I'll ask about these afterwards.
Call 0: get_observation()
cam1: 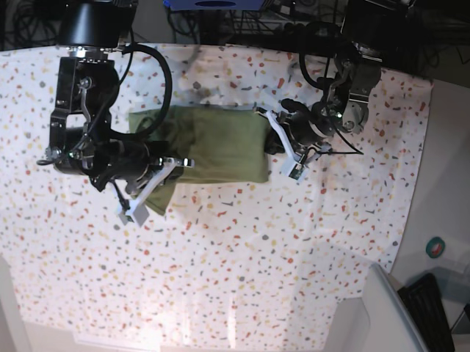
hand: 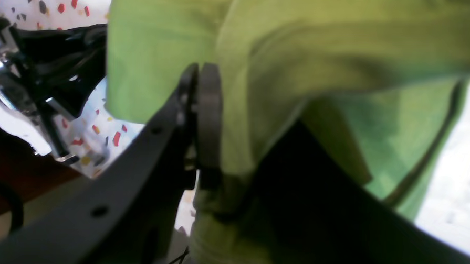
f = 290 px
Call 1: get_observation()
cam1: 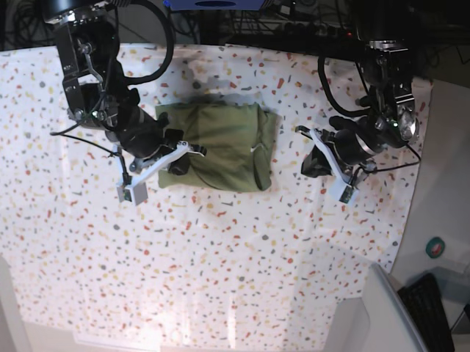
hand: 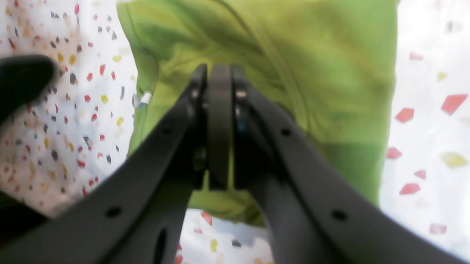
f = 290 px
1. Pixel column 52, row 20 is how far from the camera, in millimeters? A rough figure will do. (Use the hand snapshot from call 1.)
around 338 mm
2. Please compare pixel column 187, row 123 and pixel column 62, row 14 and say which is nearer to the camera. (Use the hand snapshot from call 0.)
pixel column 187, row 123
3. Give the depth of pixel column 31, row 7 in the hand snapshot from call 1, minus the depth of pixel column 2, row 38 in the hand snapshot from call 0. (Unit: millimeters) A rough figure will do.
148 mm
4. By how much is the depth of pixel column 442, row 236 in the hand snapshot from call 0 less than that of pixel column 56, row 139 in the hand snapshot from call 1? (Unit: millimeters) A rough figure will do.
165 mm
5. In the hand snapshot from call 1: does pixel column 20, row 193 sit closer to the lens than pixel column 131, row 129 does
no
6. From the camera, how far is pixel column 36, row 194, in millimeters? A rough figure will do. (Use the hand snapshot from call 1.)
around 391 mm
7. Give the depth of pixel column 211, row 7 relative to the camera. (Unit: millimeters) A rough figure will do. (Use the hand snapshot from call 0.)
around 187 mm
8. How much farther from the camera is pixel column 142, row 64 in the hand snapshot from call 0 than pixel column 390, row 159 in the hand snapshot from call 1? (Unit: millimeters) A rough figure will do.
39 mm
